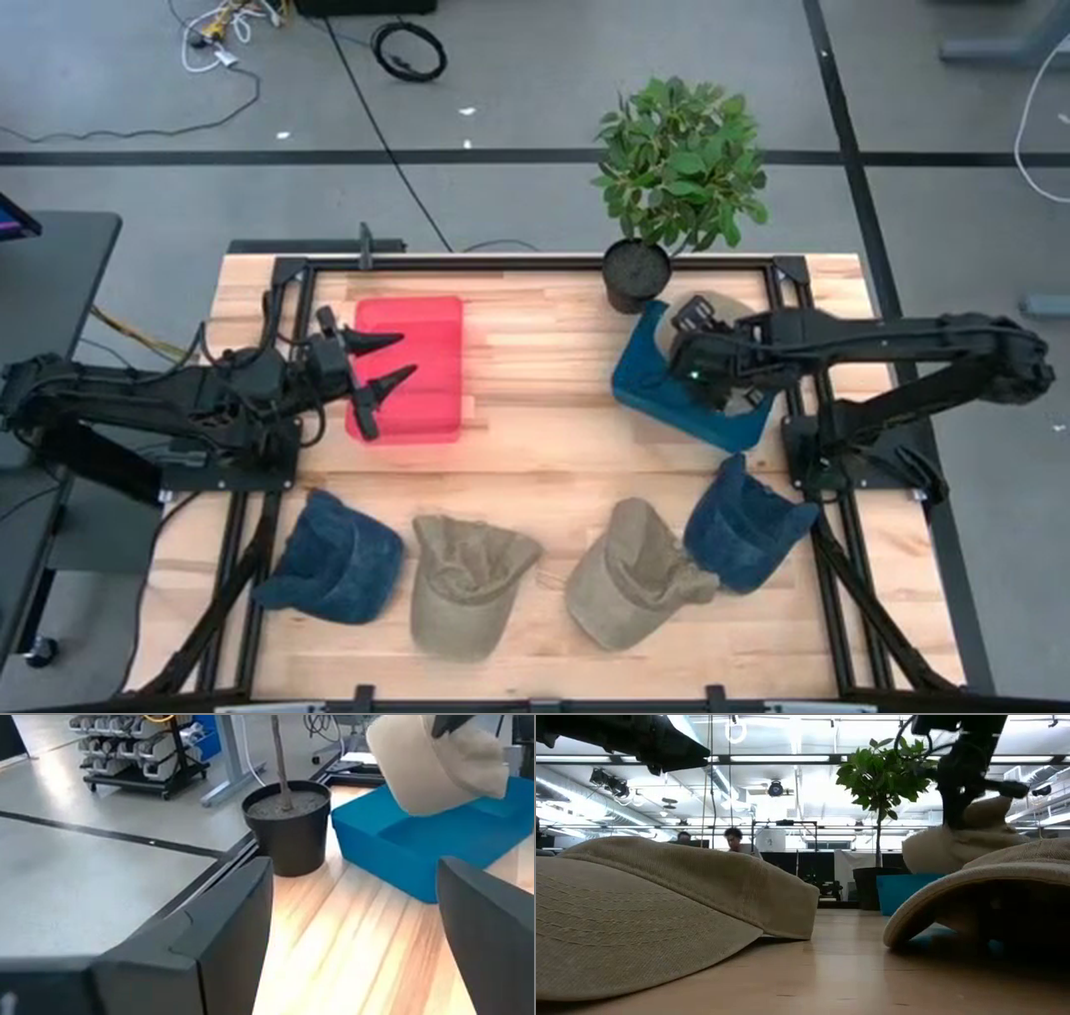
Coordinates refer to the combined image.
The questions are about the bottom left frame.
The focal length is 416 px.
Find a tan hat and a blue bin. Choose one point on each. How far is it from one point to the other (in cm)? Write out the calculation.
Tan hat: at (438, 757), depth ≈ 47.4 cm
Blue bin: at (445, 833), depth ≈ 61.8 cm
Offset in the image plane ≈ 10.9 cm
Depth offset = 61.8 - 47.4 = 14.4 cm
Distance = √(offset in the image plane² + depth offset²) = √(10.9² + 14.4²) = 18.1 cm
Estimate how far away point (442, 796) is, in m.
0.498
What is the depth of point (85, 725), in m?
3.322
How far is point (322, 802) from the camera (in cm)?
56.9
